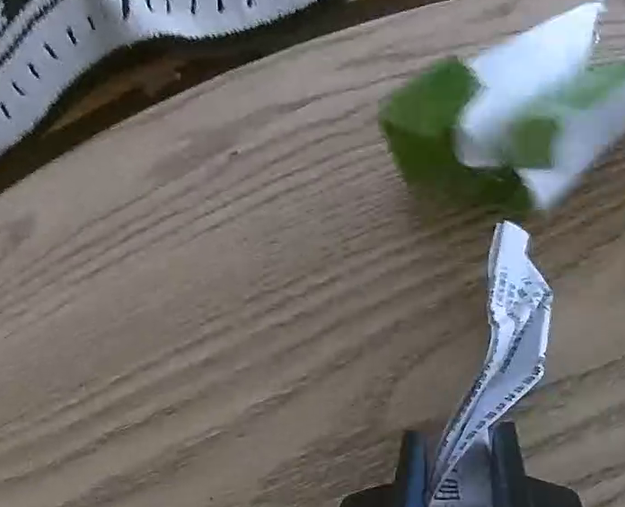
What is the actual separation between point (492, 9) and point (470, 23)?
0.066 ft

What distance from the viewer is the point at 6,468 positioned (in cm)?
16.1

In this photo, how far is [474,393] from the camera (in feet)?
0.39

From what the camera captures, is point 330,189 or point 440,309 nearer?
point 440,309

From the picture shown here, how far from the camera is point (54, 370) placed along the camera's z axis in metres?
0.18

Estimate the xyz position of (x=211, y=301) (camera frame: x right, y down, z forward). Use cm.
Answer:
(-3.3, 1.5, 17.8)

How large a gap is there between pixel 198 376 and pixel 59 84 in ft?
2.01

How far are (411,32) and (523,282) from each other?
168 mm

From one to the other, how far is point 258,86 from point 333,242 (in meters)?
0.11

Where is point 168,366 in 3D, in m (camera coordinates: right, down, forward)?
(-0.046, 0.034, 0.167)

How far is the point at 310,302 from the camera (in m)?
0.17

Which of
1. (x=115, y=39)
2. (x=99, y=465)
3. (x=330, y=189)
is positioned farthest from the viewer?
(x=115, y=39)

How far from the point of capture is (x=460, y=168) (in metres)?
0.15

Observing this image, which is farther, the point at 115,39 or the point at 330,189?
the point at 115,39

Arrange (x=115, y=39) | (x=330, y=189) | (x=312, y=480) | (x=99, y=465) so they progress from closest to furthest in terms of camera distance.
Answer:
(x=312, y=480) < (x=99, y=465) < (x=330, y=189) < (x=115, y=39)

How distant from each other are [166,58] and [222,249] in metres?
0.54

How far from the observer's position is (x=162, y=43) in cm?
62.9

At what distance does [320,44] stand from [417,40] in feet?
0.16

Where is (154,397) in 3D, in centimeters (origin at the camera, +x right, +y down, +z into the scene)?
(-5.0, 4.2, 16.1)

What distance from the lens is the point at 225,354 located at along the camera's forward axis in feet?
0.54

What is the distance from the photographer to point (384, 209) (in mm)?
182

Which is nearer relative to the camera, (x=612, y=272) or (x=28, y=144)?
(x=612, y=272)

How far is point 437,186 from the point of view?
6.68 inches
